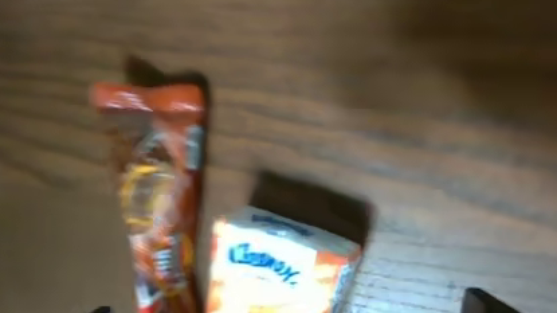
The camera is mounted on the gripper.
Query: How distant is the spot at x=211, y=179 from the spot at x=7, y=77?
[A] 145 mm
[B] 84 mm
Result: A
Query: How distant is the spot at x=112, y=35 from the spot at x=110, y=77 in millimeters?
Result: 20 mm
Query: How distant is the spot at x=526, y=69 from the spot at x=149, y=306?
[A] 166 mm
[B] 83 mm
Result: A
